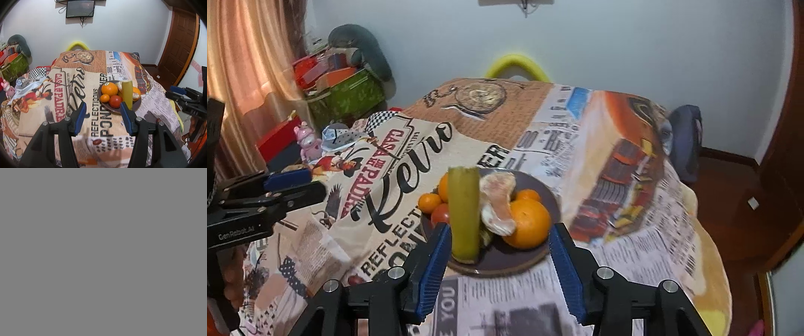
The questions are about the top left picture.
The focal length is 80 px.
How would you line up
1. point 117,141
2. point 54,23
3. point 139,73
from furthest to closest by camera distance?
point 54,23 → point 139,73 → point 117,141

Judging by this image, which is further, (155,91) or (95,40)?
(95,40)

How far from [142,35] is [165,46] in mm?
865

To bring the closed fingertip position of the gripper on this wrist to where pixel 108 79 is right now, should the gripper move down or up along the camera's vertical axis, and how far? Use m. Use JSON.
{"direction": "up", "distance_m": 0.057}

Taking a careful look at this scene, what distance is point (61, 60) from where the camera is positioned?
0.438 m

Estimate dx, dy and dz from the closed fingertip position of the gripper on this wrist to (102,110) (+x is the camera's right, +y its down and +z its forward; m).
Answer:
(-0.003, 0.064, 0.151)

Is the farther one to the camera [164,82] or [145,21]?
[164,82]

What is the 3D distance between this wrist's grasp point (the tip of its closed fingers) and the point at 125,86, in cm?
13.3

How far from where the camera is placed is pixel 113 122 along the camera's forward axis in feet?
0.822

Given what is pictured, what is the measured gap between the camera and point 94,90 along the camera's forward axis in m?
0.350

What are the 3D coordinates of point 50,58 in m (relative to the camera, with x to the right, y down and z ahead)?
(-0.920, -0.422, 1.099)

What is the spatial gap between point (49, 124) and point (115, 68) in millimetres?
467

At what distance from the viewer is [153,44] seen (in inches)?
58.44

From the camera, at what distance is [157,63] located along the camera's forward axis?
1.878 meters

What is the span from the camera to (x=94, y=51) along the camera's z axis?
1.925 feet

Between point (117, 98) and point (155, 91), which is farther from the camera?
point (155, 91)

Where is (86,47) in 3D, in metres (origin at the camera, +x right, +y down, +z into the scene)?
(-0.283, -0.584, 1.187)

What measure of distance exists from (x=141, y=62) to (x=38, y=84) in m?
2.021

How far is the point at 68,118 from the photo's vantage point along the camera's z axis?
7.5 cm

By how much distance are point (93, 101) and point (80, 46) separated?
3.678ft

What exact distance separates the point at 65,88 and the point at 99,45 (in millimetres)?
1148

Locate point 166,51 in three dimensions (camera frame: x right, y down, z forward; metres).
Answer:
(1.645, -0.845, 1.491)

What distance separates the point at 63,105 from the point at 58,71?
0.216 meters

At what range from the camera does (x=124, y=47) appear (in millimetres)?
1393

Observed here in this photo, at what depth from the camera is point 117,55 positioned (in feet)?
1.946

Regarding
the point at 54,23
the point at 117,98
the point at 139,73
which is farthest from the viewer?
the point at 54,23

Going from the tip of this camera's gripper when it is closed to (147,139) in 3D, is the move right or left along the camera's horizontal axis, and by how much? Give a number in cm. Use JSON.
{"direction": "right", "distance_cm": 3.8}
